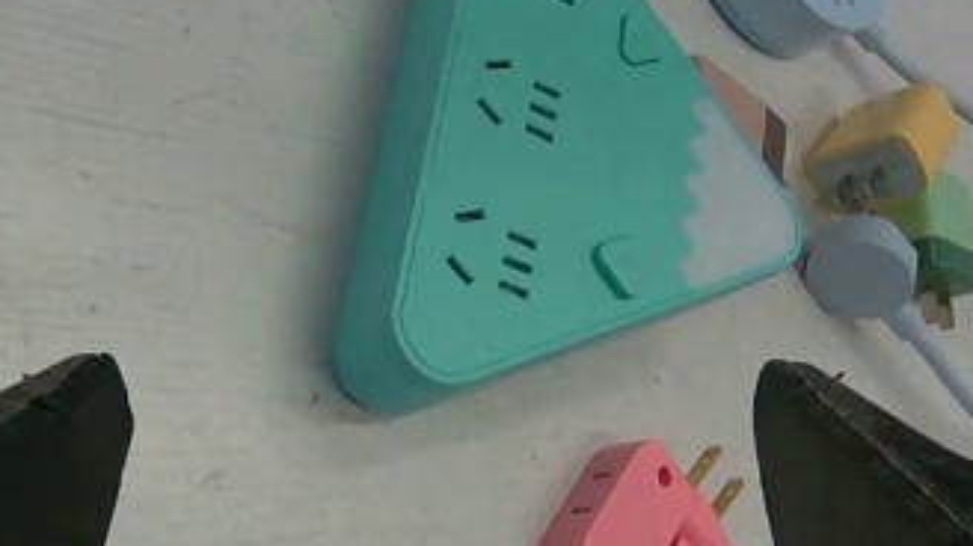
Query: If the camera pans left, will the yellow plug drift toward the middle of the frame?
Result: no
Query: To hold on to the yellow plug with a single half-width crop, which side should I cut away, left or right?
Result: left
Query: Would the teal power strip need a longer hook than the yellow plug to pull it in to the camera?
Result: no
